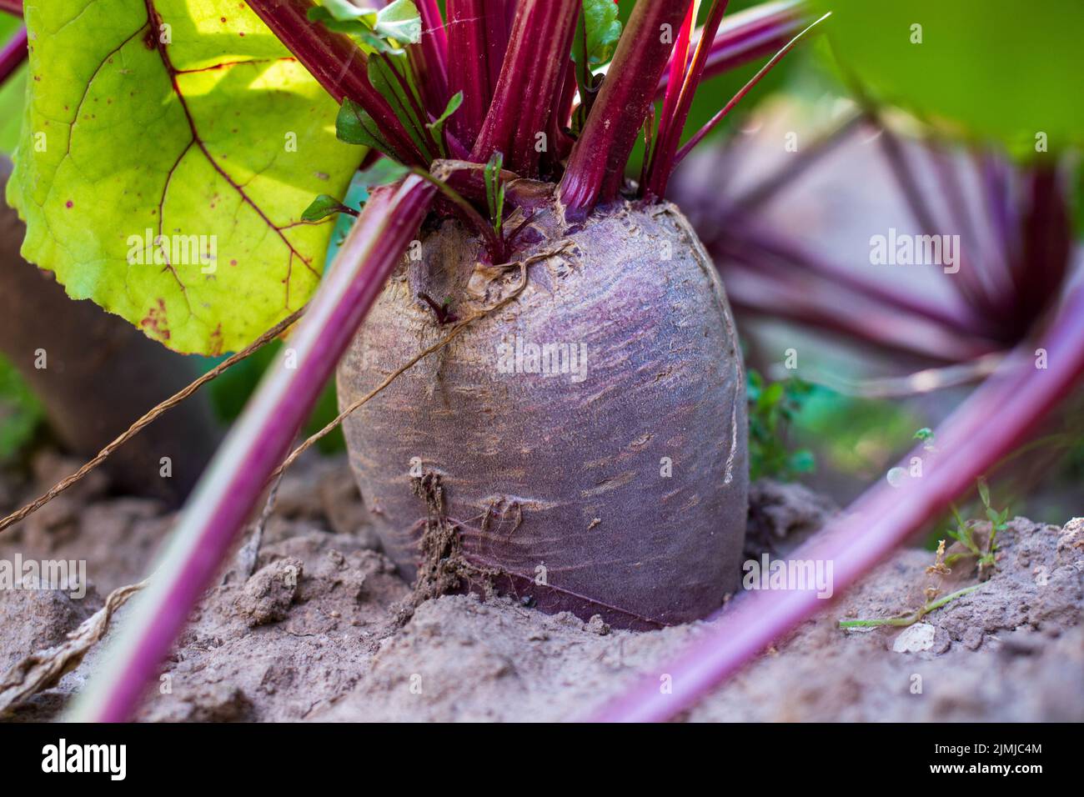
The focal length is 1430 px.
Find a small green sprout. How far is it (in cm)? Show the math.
Location: (774, 428)
Edge pixels: (773, 382), (779, 477)
Span in pixels = sqrt((779 - 773)^2 + (477 - 382)^2) = 95 px
True span: about 2.8 cm
Distance = focal length * true span / span in pixels = 1430 * 2.8 / 95 = 42.1 cm
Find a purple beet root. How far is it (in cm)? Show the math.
Location: (559, 418)
Edge pixels: (423, 235), (705, 613)
Span in pixels = sqrt((705 - 423)^2 + (613 - 235)^2) = 472 px
True span: about 10.8 cm
Distance = focal length * true span / span in pixels = 1430 * 10.8 / 472 = 32.7 cm
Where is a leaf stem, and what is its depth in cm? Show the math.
Location: (253, 453)
Edge pixels: (97, 717), (418, 179)
Span in pixels = sqrt((418 - 97)^2 + (717 - 179)^2) = 626 px
True span: about 11.1 cm
Distance = focal length * true span / span in pixels = 1430 * 11.1 / 626 = 25.4 cm
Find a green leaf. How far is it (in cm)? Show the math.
Location: (401, 94)
Edge pixels: (382, 53), (432, 159)
Span in pixels = sqrt((432 - 382)^2 + (159 - 53)^2) = 117 px
True span: about 2.6 cm
Distance = focal length * true span / span in pixels = 1430 * 2.6 / 117 = 31.8 cm
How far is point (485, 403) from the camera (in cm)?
32.1
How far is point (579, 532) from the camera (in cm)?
32.9
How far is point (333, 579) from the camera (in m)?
0.349
